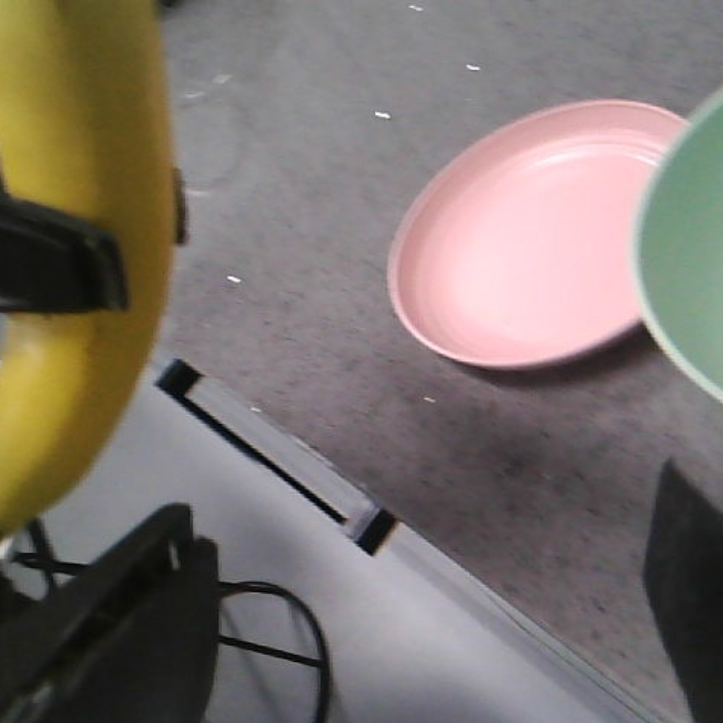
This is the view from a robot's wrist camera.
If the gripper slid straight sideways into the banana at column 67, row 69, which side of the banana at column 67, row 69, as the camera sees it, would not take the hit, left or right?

left

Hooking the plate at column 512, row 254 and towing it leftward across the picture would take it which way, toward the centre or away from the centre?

toward the centre

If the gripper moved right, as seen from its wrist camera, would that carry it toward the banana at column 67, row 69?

no

